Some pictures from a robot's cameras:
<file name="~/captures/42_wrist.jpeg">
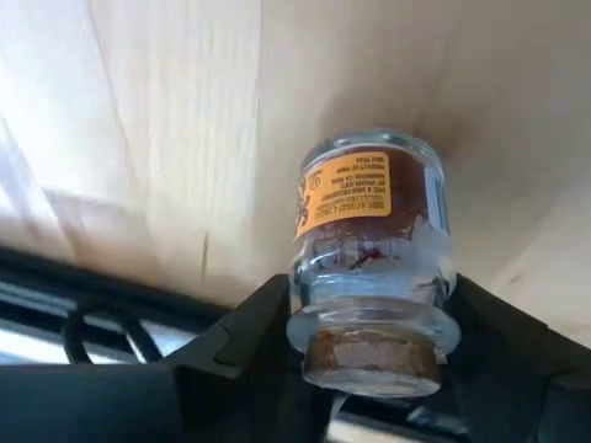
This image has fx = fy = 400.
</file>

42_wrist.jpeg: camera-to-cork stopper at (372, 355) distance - 7.4 cm.
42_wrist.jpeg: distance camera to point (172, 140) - 13.5 cm.
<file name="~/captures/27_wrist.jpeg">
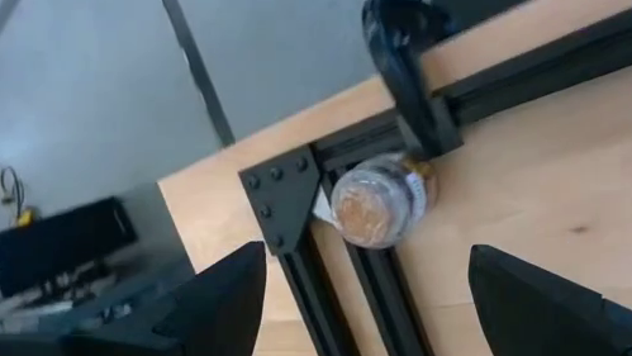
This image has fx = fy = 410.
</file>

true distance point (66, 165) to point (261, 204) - 227.8 cm.
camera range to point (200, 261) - 35.0 cm.
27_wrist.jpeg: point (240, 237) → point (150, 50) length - 147.9 cm.
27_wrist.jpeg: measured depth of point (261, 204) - 26.1 cm.
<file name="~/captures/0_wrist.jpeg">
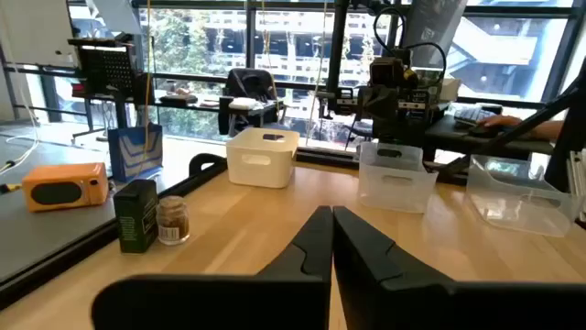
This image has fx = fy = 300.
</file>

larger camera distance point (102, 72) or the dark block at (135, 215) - Point (102, 72).
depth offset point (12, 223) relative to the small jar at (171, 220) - 146.6 cm.
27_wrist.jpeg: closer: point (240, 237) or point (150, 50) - Point (240, 237).
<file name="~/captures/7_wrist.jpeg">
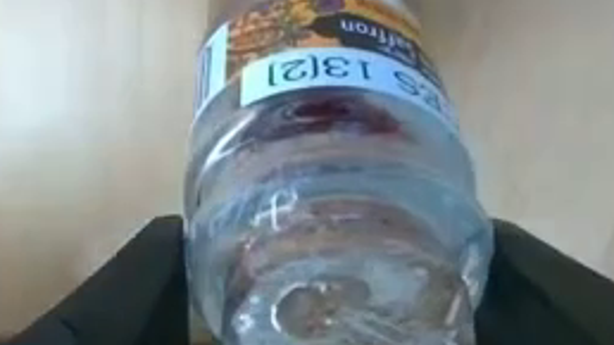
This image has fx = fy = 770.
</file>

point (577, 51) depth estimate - 15.0 cm.
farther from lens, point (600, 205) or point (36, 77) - Point (600, 205).
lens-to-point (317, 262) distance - 8.4 cm.
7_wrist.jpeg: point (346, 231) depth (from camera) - 8.4 cm.
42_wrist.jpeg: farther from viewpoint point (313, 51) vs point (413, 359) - Point (313, 51).
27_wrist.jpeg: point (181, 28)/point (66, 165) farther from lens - Point (66, 165).
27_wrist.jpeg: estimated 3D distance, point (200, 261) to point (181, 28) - 130.9 cm.
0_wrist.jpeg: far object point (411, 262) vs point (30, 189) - Point (30, 189).
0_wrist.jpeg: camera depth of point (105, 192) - 219.5 cm.
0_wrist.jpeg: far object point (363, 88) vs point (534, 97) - Point (534, 97).
